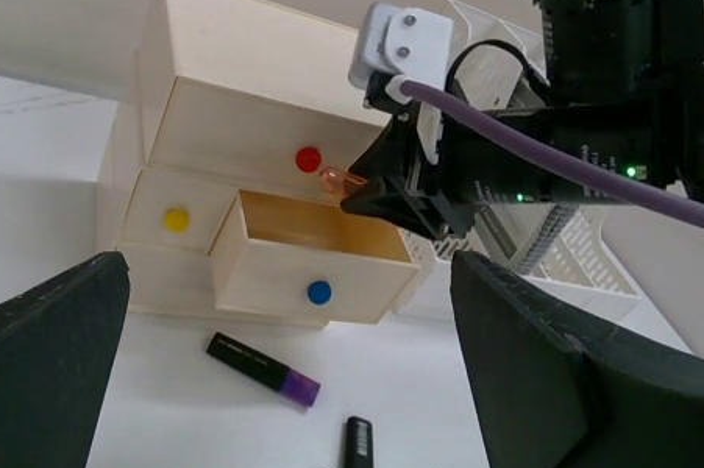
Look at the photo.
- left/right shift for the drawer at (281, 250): left by 13 millimeters
